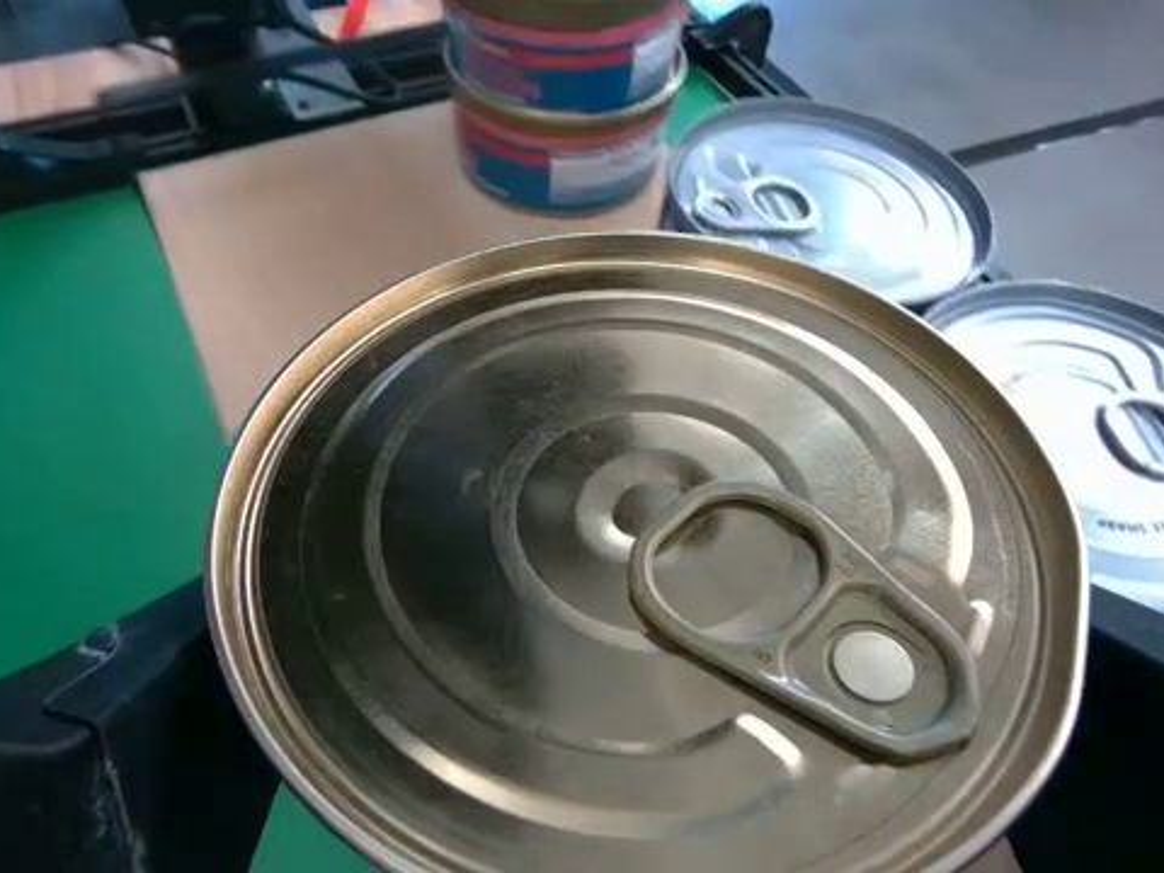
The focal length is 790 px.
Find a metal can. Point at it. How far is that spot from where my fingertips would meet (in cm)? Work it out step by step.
Where the fingertips would meet: pixel (638, 571), depth ≈ 10.9 cm
Metal can: pixel (646, 558), depth ≈ 7.9 cm
Forward = object depth - fingertip depth = 7.9 - 10.9 = -3.0 cm
Right of the fingertips ≈ -0.2 cm
Down from the fingertips ≈ -0.6 cm
Total distance = √(forward² + right² + down²) = √((-3.0)² + (-0.2)² + (-0.6)²) = 3.1 cm
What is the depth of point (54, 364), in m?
0.435
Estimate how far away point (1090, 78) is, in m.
2.449
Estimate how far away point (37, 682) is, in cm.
6.4
